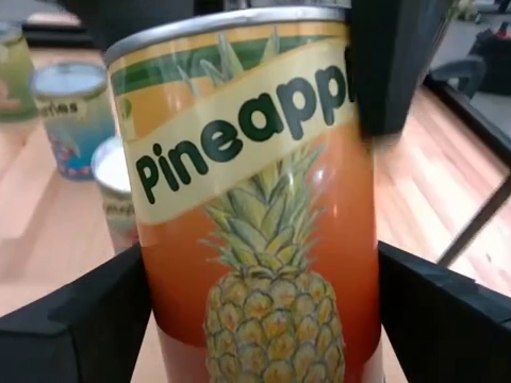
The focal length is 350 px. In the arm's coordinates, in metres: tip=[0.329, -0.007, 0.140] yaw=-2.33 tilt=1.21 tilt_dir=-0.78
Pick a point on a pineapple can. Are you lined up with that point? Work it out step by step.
Pineapple can: pixel (254, 192)
Going straight down, the gripper lands at: (265, 253)
Gap right in the picture ~ -0.008 m
Gap up in the picture ~ -0.016 m (measured in the arm's xy plane; from this camera angle, the point appears above the landing spot)
Picture right, in the arm's axes = (cos(yaw), sin(yaw)) = (cos(-2.33), sin(-2.33)) = (-0.688, -0.725)
Picture up, in the arm's axes = (-sin(yaw), cos(yaw)) = (0.725, -0.688)
Move = gap right * picture right + gap up * picture up = -0.008 * (-0.688, -0.725) + (-0.016) * (0.725, -0.688) = (-0.006, 0.017) m
New position = tip + move = (0.329, -0.007) + (-0.006, 0.017) = (0.323, 0.010) m
Distance to move = sqrt((-0.006)**2 + 0.017**2) = 0.018 m
Lined up (within 0.02 m)? 0.018 < 0.02, so yes
